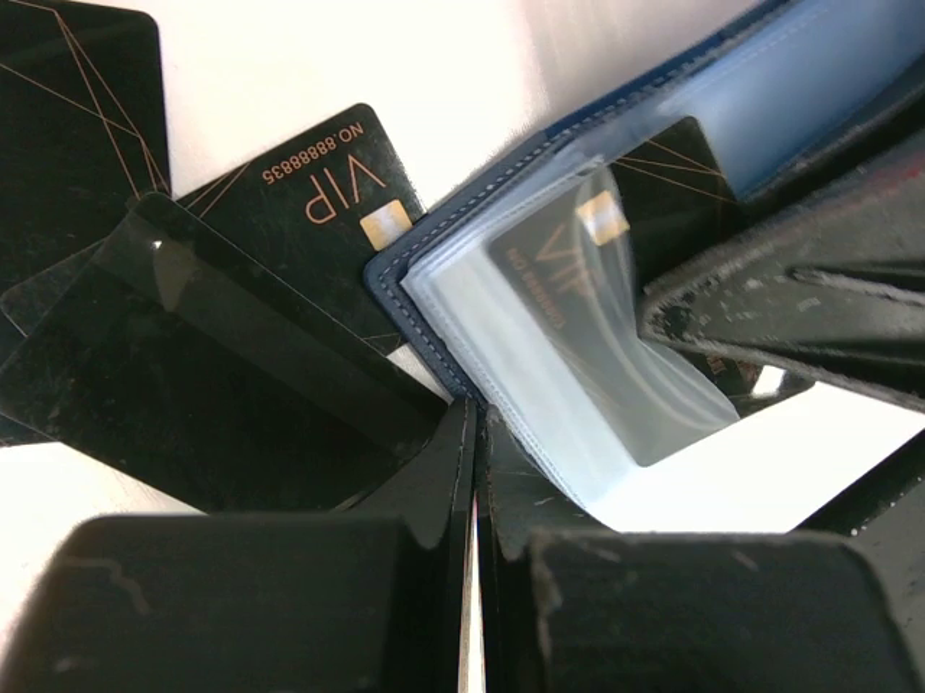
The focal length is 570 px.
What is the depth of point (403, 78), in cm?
12.8
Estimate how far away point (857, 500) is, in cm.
23.1
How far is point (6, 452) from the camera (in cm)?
11.3
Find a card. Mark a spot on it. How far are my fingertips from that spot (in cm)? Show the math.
Where the fingertips would meet: at (473, 420), depth ~ 14.9 cm
Card: at (178, 364), depth ~ 12.1 cm
Ahead = object depth - fingertip depth = 12.1 - 14.9 = -2.8 cm
Right of the fingertips ~ -6.4 cm
Down from the fingertips ~ -1.5 cm
Straight-line distance = sqrt(ahead**2 + right**2 + down**2) = sqrt((-2.8)**2 + (-6.4)**2 + (-1.5)**2) = 7.1 cm
